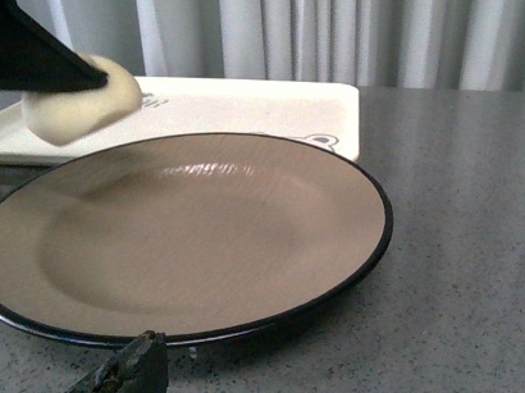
Determine whether the bun is positioned to the right of the gripper in the frame.
=> No.
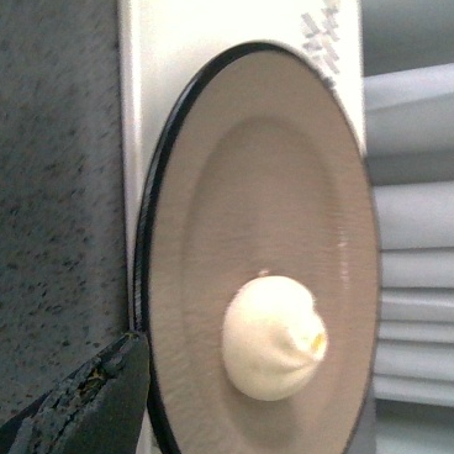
Determine whether the tray at column 225, row 9 is positioned to the right of the gripper in the frame.
=> No.
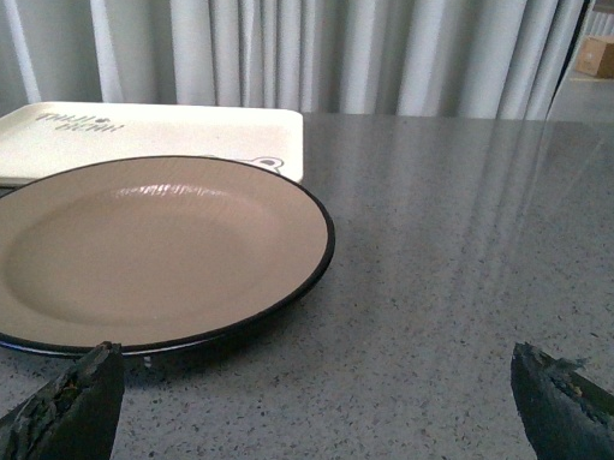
Determine whether the plate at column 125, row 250 is positioned to the right of the gripper in the frame.
=> No.
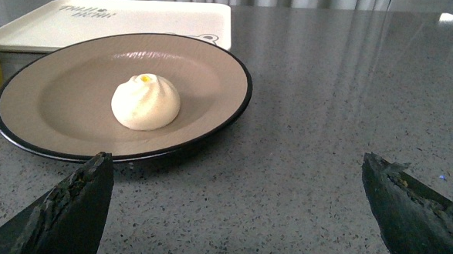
Determine whether the plate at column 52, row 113 is positioned to the right of the gripper in the frame.
=> No.
